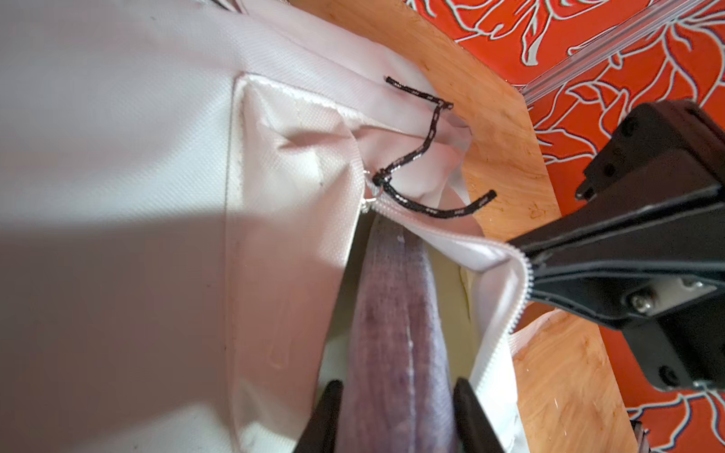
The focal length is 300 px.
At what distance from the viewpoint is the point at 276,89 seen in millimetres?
131

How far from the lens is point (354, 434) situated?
2.59 inches

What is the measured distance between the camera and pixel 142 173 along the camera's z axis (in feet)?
0.34

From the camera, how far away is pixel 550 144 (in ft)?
2.28

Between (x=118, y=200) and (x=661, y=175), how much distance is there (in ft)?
0.58

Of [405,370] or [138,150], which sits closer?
[405,370]

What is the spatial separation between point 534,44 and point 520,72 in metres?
0.08

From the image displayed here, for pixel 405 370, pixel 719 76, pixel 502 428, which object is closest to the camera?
pixel 405 370

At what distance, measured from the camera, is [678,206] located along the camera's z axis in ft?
0.30

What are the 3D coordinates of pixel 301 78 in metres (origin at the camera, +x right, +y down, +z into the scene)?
(-0.027, -0.064, 0.143)

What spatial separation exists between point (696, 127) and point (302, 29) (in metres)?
0.18

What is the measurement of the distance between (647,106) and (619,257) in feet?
0.22

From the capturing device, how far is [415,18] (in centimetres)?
41.5

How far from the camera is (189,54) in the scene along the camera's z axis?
0.395 ft

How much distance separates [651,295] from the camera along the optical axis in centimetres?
10.6

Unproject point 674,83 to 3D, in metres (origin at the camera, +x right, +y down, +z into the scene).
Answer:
(0.609, -0.261, 0.520)

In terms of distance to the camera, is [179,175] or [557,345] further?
[557,345]

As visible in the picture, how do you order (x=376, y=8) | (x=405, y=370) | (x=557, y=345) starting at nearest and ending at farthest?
1. (x=405, y=370)
2. (x=376, y=8)
3. (x=557, y=345)

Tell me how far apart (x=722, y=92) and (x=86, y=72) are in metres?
0.84

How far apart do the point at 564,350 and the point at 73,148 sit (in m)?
0.54

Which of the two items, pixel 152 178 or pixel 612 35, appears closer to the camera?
pixel 152 178

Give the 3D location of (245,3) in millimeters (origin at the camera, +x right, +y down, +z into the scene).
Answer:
(-55, -100, 151)

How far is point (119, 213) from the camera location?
10.1 centimetres
